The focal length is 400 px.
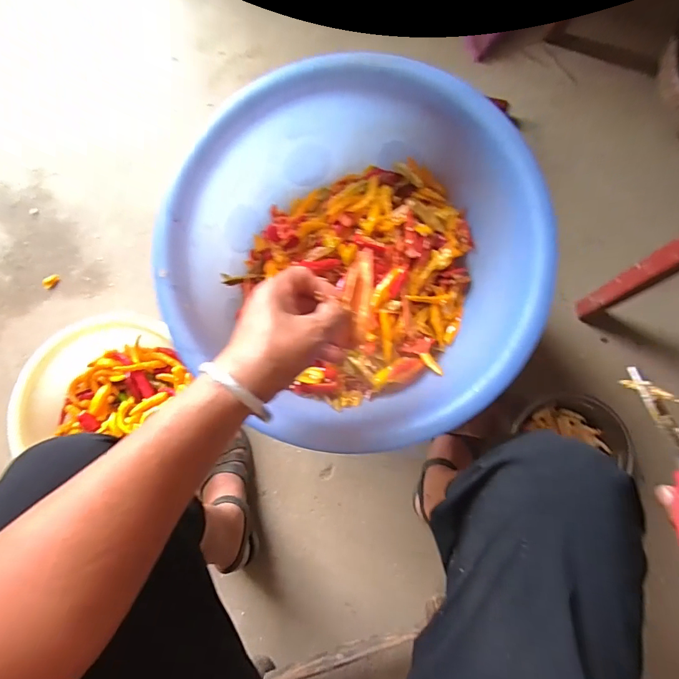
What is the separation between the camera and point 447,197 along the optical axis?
46.5cm

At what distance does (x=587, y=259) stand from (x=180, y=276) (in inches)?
28.83

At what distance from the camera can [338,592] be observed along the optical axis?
0.705m

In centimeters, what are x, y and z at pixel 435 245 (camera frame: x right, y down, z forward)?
(10.8, -10.6, 45.8)

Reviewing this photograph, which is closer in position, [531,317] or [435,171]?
[531,317]

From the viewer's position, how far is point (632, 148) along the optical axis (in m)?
0.801

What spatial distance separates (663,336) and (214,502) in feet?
2.889

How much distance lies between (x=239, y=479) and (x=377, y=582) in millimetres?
300

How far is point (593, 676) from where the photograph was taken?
24.9 cm

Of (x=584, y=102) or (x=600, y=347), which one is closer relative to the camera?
(x=600, y=347)

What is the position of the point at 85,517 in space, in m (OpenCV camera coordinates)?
(-0.145, 0.102, 0.231)

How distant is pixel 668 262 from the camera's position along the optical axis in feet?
1.913

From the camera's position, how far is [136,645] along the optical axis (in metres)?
0.297

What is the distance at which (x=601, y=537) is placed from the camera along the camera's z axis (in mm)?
267

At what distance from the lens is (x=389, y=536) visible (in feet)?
2.327

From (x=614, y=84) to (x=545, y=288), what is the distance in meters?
0.772

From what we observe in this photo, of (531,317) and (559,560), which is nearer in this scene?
(559,560)

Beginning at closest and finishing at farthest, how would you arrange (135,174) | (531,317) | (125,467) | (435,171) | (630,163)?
(125,467)
(531,317)
(435,171)
(630,163)
(135,174)

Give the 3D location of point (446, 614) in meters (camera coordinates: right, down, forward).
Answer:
(0.086, 0.221, 0.325)

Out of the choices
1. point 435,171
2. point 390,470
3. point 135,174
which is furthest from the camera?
point 135,174

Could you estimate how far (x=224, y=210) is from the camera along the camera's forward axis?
459 millimetres

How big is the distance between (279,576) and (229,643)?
369 mm

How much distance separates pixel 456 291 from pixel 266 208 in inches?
9.86
